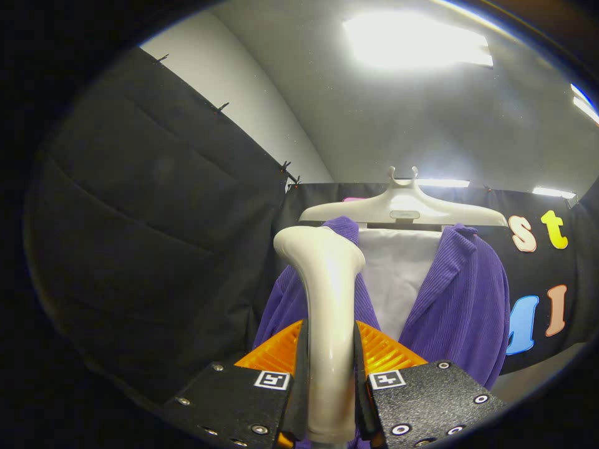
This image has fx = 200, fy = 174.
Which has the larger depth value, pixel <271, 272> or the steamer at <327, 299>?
pixel <271, 272>
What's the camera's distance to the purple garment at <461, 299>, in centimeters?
16.5 centimeters
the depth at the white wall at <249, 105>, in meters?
1.430 meters
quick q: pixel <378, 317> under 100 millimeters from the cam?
nope
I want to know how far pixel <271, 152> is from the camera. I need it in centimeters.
180.4 centimeters
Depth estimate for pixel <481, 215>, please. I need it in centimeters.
23.8 centimeters
